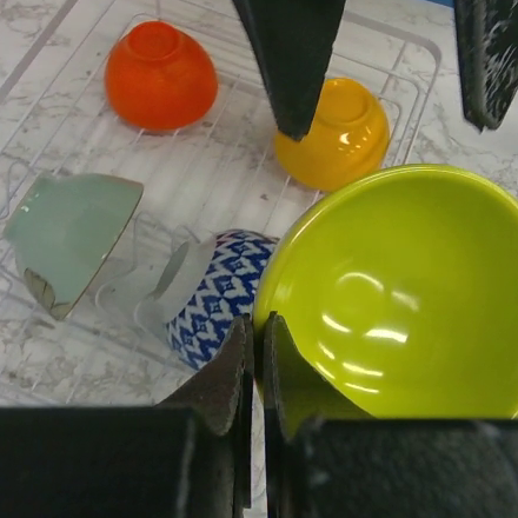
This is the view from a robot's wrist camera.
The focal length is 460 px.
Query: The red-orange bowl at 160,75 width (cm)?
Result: 9.7
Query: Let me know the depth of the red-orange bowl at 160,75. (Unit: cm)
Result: 41.0
